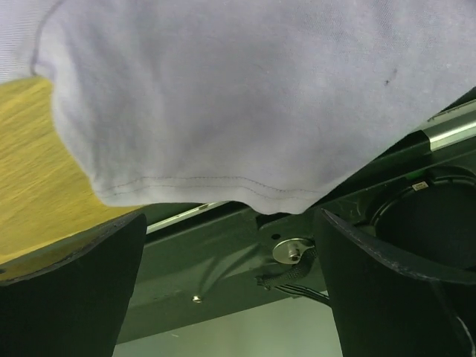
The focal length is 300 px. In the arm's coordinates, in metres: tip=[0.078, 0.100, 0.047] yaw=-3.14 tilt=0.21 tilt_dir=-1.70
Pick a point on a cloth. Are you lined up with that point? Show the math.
Cloth: pixel (245, 97)
Spot straight below the gripper: (229, 185)
Gap right in the image ≈ 0.009 m
Gap up in the image ≈ 0.053 m
Image right, in the arm's axes = (cos(yaw), sin(yaw)) = (cos(-3.14), sin(-3.14)) = (-1.000, -0.002)
Image up, in the arm's axes = (-sin(yaw), cos(yaw)) = (0.002, -1.000)
Move = gap right * image right + gap up * image up = 0.009 * (-1.000, -0.002) + 0.053 * (0.002, -1.000) = (-0.009, -0.053) m
Goal = tip + move = (0.078, 0.100) + (-0.009, -0.053) = (0.069, 0.047) m
Distance to move = sqrt((-0.009)^2 + (-0.053)^2) = 0.054 m
Lined up (within 0.02 m)? 0.054 >= 0.02, so no
